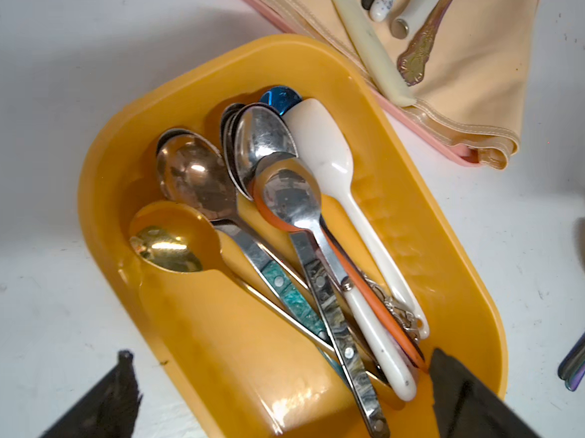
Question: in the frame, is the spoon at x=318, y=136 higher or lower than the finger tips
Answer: higher

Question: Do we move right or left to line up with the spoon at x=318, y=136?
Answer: right

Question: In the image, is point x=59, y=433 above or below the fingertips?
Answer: below

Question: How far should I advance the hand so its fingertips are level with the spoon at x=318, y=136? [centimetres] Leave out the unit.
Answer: 15.0

